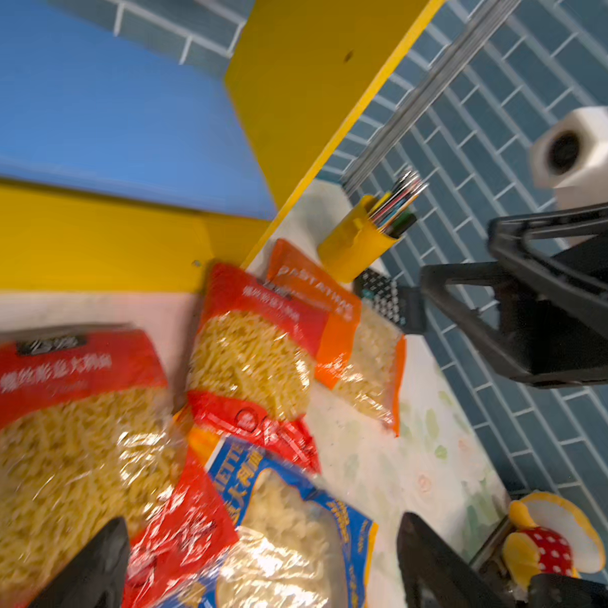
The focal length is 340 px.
The bag at (x=63, y=450), as compared with the red pack at (x=259, y=334), is found further to the left in the image.
Pushing the red pack at (x=259, y=334) to the bag at (x=63, y=450) moves it, in depth from the camera, closer
the on-screen vertical direction for getting the red pack at (x=259, y=334) to the bag at (x=63, y=450) is down
